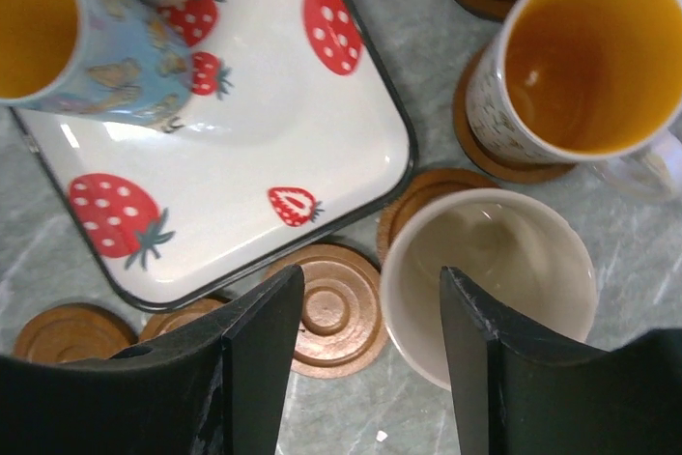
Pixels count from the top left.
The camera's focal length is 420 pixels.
State the lateral offset of the brown coaster at pixel column 341, row 333 with respect to the gripper tips. No need to be exact. Answer: 0.03 meters left.
State the lateral offset of the cream mug at pixel column 489, row 232 with respect to the gripper tips. No need to be exact. Answer: 0.08 meters right.
The cream mug at pixel column 489, row 232: still ahead of the fingertips after they advance 0.2 meters in the direction they face? (yes/no) Answer: No.
Does the TCP fall short of the brown coaster at pixel column 341, row 333 after 0.03 meters along its heading? (yes/no) Answer: Yes.
